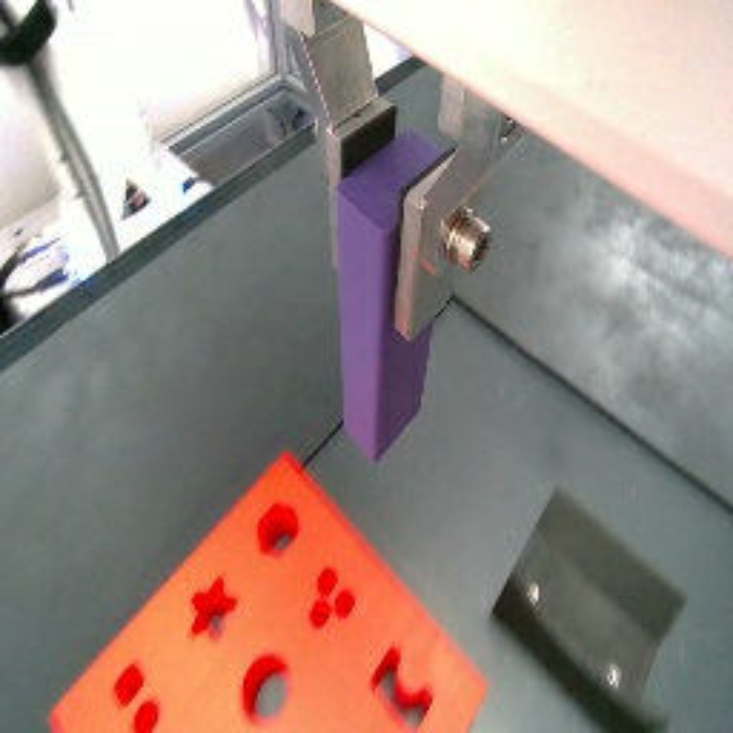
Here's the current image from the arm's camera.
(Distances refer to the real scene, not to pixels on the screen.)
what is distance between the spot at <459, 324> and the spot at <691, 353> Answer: 246 millimeters
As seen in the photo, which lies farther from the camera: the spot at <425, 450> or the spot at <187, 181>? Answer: the spot at <187, 181>
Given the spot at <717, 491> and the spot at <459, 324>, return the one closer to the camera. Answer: the spot at <717, 491>
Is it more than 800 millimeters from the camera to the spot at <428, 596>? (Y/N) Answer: N
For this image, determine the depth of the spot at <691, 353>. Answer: 460 millimeters
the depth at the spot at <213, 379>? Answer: 425 millimeters
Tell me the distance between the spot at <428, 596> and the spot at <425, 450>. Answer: 118 millimeters
